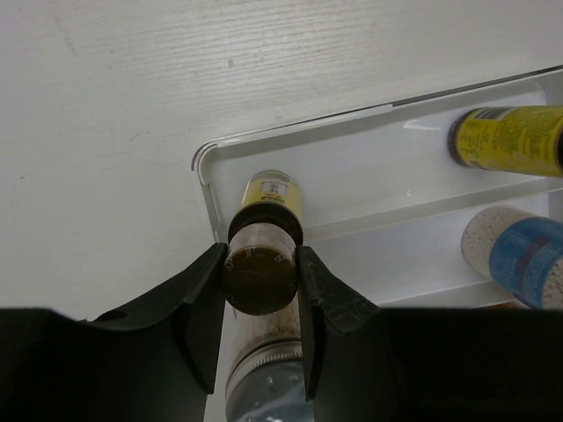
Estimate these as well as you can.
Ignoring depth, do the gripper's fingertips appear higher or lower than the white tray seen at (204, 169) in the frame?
Lower.

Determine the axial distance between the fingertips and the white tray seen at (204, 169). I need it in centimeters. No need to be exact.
10 centimeters.

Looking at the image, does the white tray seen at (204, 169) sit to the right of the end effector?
Nope.

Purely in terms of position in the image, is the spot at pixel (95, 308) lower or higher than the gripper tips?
Lower.

